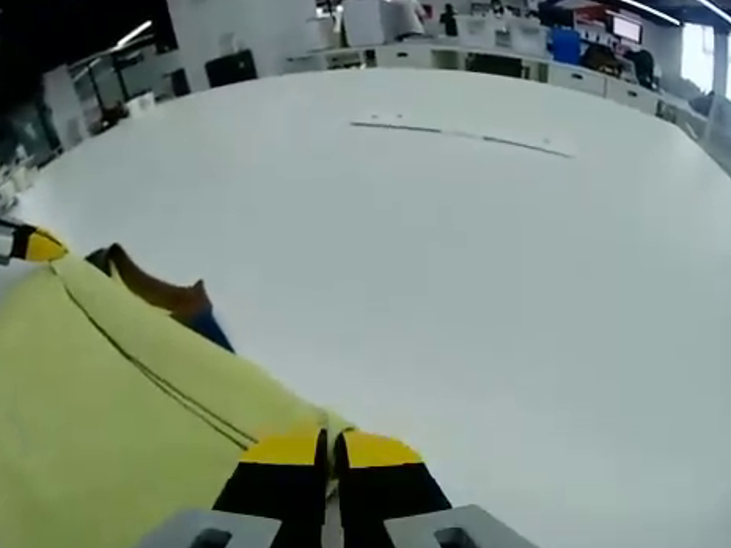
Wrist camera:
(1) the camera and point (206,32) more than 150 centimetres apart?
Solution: yes
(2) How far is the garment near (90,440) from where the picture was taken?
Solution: 10.4 centimetres
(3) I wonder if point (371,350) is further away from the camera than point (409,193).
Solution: no
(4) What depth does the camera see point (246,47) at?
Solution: 218.4 centimetres
